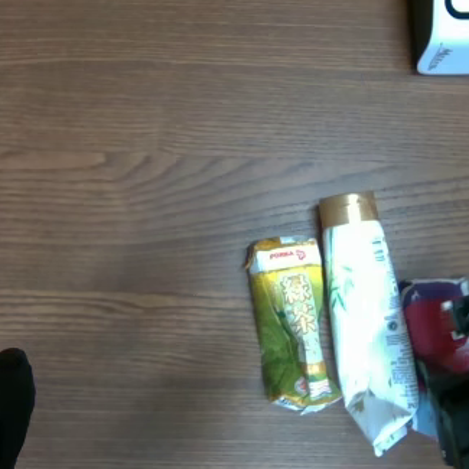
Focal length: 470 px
At its longest, the green packet located at column 286, row 264 measures roughly 14cm.
